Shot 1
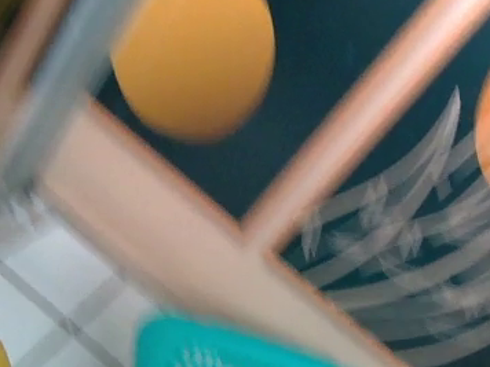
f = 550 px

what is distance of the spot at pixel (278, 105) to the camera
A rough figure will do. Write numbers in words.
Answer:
five hundred twenty-two millimetres
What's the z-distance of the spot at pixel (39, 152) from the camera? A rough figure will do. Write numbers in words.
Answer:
six hundred ten millimetres
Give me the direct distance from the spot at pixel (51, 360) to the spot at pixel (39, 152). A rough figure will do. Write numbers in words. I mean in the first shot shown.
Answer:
two hundred forty-two millimetres
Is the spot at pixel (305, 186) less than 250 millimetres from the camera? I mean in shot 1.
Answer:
no
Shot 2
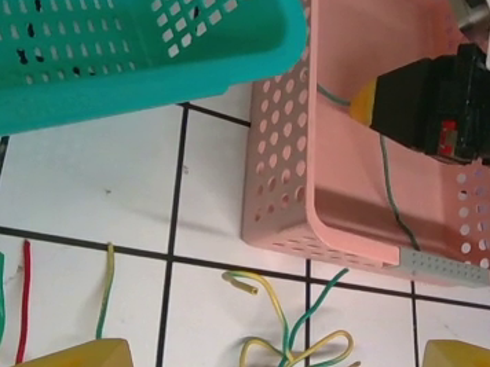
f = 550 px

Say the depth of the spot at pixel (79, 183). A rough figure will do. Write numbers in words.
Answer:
three hundred five millimetres
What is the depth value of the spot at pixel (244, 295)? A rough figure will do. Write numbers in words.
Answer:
three hundred thirty-eight millimetres
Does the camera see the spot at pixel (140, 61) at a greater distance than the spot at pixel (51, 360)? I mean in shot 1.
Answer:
yes
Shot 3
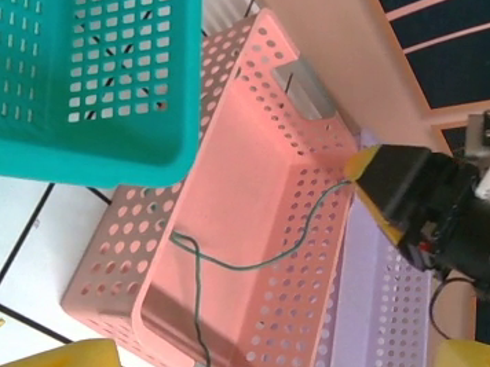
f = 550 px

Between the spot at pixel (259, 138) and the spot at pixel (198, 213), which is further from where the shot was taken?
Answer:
the spot at pixel (259, 138)
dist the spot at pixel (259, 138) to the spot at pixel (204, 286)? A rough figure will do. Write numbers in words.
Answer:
one hundred seventy millimetres
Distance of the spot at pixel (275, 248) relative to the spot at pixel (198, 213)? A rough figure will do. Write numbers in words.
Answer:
one hundred eleven millimetres
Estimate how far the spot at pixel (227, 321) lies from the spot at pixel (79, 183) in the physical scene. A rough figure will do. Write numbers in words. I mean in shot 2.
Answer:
one hundred eighteen millimetres
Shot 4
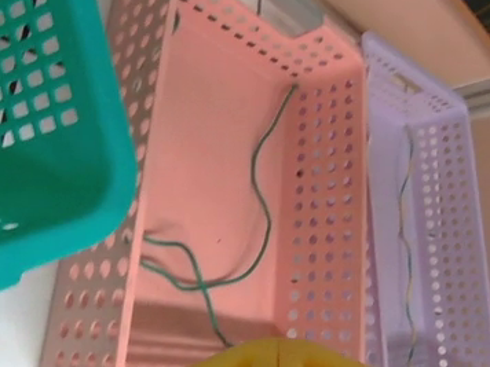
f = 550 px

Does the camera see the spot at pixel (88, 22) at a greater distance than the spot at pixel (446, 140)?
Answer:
no
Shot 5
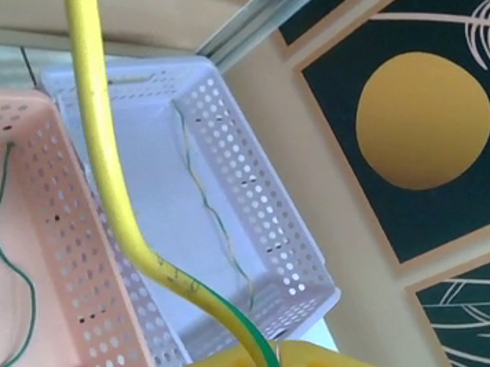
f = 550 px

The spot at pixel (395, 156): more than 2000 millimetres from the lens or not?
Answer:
no
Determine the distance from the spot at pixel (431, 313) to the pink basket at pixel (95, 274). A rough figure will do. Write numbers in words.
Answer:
four hundred fifty-seven millimetres
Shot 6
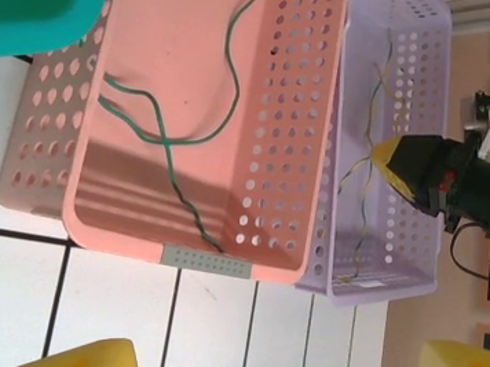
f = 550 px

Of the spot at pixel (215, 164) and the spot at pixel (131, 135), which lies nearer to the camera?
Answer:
the spot at pixel (131, 135)
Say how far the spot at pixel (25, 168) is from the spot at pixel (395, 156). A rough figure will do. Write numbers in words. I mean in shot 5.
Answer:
four hundred fifty-six millimetres
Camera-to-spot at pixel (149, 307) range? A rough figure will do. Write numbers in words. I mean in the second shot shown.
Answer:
three hundred six millimetres
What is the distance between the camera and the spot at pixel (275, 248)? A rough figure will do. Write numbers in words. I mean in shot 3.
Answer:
five hundred sixty millimetres
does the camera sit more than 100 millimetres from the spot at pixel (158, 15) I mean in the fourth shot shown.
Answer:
yes
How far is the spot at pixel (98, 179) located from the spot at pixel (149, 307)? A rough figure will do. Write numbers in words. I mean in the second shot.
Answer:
seventy-seven millimetres
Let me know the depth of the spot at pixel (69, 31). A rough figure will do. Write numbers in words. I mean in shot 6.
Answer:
two hundred twenty-one millimetres
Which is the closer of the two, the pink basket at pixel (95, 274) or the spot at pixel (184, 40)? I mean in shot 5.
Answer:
the pink basket at pixel (95, 274)
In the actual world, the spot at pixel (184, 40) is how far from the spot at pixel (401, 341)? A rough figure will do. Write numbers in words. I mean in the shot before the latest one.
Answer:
five hundred twenty-nine millimetres
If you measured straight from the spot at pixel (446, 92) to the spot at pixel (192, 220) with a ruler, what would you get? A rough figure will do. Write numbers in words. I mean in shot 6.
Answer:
three hundred eighty millimetres
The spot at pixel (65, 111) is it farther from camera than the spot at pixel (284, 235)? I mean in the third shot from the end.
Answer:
no
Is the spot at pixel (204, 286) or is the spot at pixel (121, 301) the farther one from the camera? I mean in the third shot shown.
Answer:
the spot at pixel (204, 286)
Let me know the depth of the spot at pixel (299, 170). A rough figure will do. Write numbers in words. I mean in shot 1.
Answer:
five hundred thirty-six millimetres
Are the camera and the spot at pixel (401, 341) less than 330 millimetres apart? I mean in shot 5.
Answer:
no
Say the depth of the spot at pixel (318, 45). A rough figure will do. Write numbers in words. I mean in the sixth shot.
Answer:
four hundred forty-one millimetres
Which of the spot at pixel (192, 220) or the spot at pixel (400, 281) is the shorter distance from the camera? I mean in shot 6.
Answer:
the spot at pixel (192, 220)
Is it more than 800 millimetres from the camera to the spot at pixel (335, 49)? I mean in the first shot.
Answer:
no
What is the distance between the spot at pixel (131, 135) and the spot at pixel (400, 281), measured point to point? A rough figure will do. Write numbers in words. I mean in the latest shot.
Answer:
three hundred fifty-five millimetres
